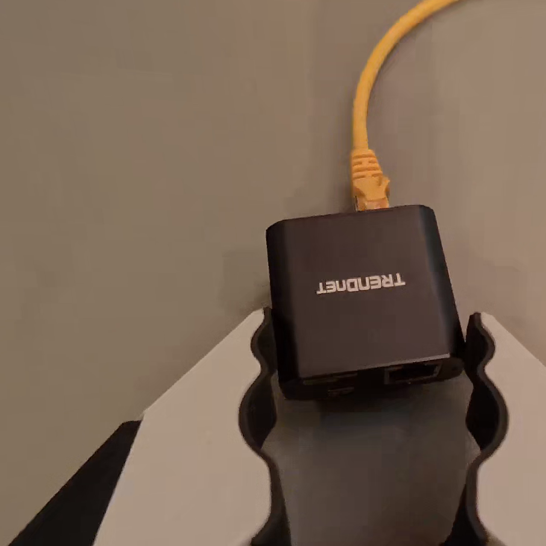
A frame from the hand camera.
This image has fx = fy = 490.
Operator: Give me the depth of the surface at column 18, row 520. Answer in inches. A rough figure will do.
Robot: 6
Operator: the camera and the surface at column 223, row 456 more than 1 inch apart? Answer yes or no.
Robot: Yes
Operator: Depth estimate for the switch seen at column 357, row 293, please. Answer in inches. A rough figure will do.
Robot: 5
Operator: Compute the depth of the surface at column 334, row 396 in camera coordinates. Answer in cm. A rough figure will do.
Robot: 14
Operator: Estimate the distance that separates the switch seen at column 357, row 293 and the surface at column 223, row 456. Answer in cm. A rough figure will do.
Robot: 7
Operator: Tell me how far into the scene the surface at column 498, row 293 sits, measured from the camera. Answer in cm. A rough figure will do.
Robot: 15
